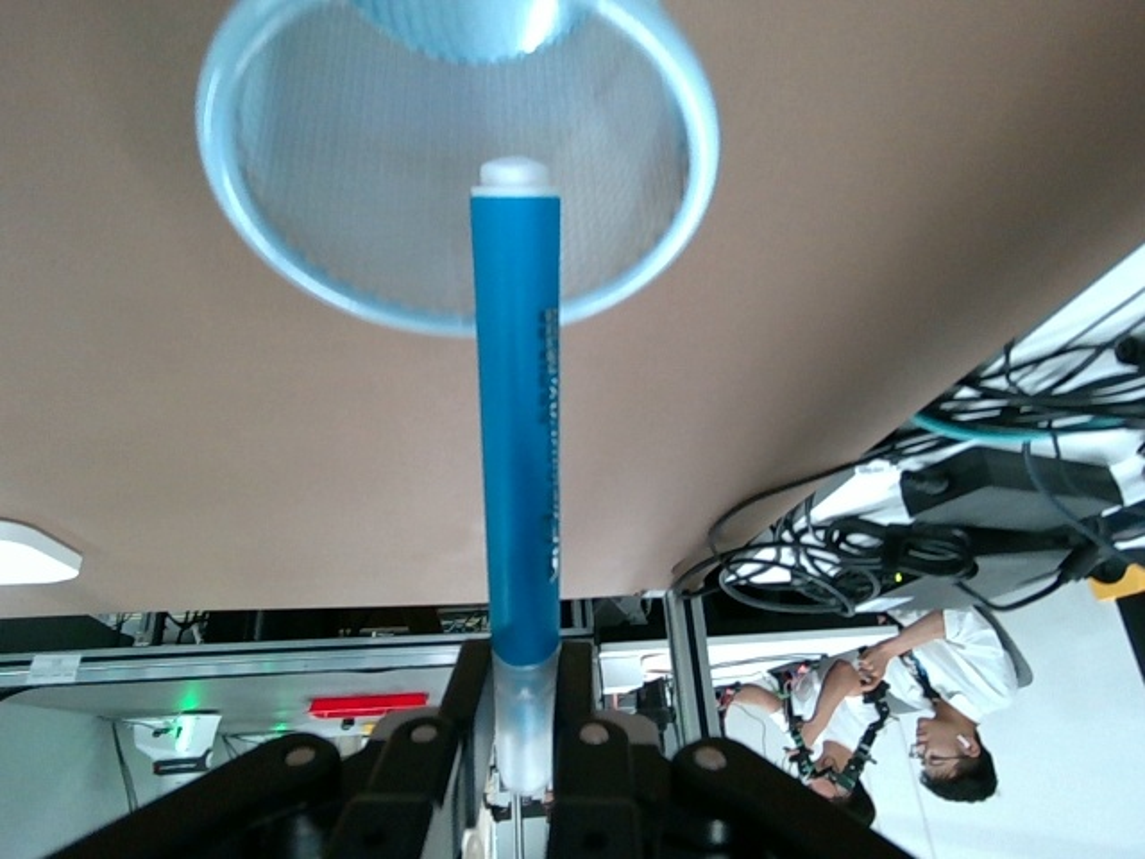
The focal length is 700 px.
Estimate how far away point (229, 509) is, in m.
0.508
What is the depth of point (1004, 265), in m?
0.318
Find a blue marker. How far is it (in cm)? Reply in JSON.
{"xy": [517, 448], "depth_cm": 12.1}
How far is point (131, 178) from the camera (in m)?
0.230
